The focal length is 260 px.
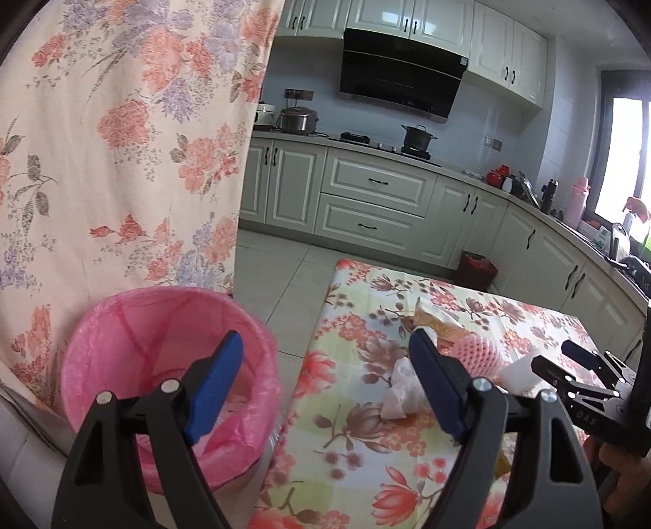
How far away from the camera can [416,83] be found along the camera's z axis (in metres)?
1.514

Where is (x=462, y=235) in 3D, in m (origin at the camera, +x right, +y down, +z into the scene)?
(0.984, -0.212, 1.656)

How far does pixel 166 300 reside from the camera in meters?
0.285

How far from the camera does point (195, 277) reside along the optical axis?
519mm

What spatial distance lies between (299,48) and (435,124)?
136.6cm

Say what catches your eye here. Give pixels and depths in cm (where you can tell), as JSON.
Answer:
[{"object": "bin", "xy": [161, 327], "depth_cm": 29.4}, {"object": "crumpled tissue", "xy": [401, 393], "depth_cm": 25.0}, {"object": "floral curtain", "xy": [119, 139]}]

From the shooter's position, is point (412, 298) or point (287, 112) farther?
point (287, 112)

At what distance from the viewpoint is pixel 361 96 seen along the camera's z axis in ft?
5.910

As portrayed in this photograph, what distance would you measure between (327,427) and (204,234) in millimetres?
463

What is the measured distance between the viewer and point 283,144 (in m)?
1.608

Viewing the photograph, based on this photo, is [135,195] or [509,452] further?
[135,195]

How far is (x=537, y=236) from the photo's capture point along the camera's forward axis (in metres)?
1.092

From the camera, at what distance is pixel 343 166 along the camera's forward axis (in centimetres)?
161.7

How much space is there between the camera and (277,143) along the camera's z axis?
1.612 metres

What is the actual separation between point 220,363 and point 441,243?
186.6 cm

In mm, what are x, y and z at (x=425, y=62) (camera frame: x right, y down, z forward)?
(728, -1483, 1344)

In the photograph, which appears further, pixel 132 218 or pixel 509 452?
pixel 132 218

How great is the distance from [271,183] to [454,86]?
1.593 meters
